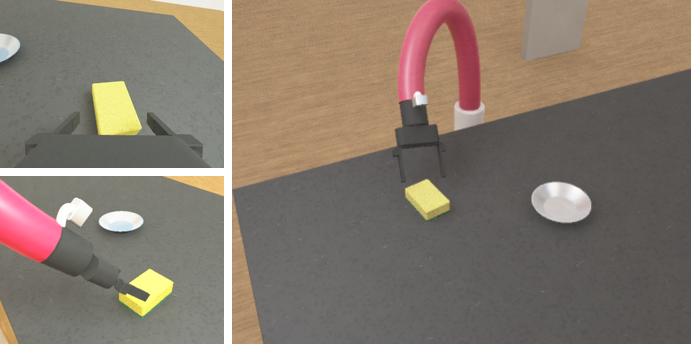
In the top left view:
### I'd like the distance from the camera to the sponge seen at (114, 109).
I'd estimate 19.4cm.

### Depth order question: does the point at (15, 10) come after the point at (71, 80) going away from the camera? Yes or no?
Yes

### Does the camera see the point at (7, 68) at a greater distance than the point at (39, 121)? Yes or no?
Yes

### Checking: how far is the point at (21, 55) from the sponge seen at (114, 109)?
I'd say 28.3cm.

